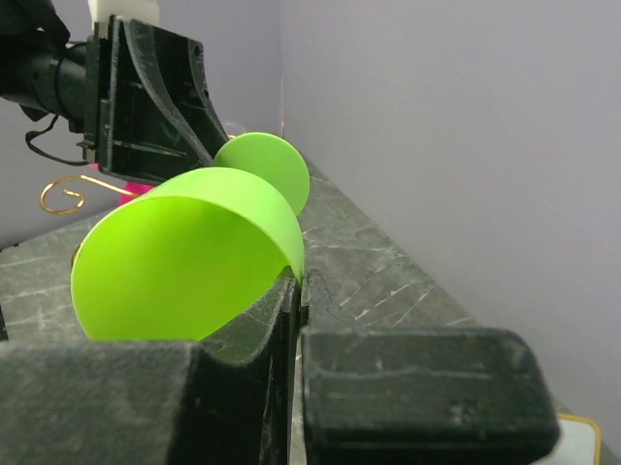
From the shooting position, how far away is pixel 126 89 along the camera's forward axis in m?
0.244

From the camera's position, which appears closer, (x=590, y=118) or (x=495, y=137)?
(x=590, y=118)

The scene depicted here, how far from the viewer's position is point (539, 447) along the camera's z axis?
29 mm

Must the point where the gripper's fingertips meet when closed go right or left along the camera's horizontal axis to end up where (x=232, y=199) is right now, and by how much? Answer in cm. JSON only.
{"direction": "left", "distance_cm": 2.6}

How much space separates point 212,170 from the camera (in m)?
0.162

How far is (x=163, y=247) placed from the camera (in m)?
0.167

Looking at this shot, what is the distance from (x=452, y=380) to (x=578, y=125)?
52.1 centimetres

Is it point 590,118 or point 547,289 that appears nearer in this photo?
point 590,118

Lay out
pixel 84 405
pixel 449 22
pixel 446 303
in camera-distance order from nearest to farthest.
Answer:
1. pixel 84 405
2. pixel 449 22
3. pixel 446 303

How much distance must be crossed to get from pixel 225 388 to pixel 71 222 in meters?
0.947

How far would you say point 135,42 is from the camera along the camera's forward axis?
0.230 meters

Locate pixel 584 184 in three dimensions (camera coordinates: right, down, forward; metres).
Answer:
(0.327, -0.055, 0.462)

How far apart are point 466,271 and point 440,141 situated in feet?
0.795

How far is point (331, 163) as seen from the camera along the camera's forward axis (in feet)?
2.993

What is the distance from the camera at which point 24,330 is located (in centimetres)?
63.9

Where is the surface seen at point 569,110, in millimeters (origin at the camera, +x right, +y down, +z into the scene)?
(296, -140, 444)

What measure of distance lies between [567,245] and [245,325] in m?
0.556

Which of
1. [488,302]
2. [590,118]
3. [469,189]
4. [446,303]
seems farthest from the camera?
[446,303]

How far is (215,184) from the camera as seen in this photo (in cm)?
14.1

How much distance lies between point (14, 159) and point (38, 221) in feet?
0.501

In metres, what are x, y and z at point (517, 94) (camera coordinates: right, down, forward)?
(0.256, -0.174, 0.485)

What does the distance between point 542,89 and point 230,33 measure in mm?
594

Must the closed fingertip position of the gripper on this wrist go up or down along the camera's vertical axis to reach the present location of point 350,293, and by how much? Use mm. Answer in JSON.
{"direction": "down", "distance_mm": 106}

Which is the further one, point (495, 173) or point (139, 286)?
point (495, 173)

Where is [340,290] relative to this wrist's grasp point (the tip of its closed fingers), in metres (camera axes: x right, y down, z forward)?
(0.046, 0.100, 0.591)

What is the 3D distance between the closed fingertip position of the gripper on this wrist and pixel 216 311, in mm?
56

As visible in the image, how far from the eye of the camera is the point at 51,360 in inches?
1.27
